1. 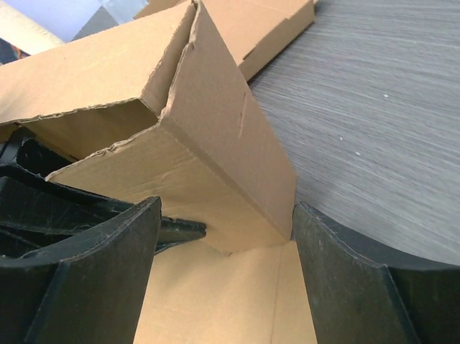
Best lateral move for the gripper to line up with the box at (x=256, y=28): right.
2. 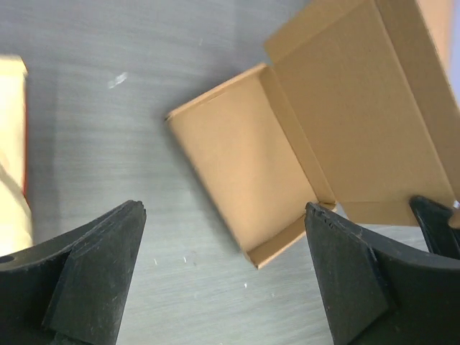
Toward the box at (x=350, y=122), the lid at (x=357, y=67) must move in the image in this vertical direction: down.
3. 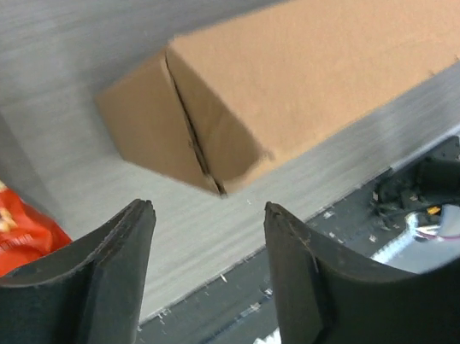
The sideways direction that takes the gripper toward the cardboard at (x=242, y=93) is right.
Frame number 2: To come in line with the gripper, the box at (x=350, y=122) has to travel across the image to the left.
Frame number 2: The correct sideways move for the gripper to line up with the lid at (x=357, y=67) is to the right.
